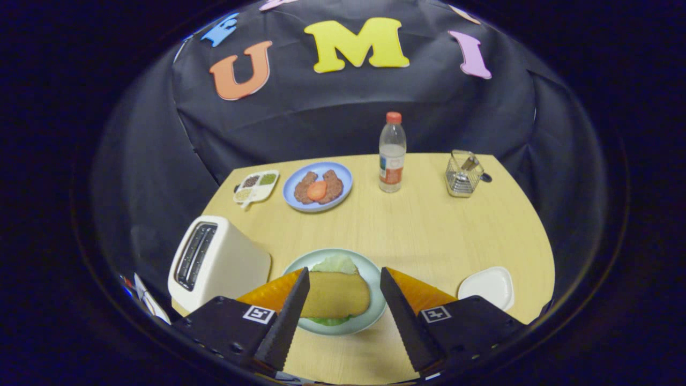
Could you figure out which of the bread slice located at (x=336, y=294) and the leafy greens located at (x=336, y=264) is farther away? leafy greens
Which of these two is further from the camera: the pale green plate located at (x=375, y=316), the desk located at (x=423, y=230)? desk
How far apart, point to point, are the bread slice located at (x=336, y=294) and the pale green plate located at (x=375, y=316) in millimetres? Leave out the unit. 83
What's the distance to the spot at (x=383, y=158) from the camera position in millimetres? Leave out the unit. 386
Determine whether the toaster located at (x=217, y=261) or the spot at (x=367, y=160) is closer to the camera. toaster located at (x=217, y=261)
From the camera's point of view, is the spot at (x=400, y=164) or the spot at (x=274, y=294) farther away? spot at (x=400, y=164)
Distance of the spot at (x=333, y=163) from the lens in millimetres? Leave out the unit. 545
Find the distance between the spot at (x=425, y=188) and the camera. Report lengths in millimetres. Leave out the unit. 458
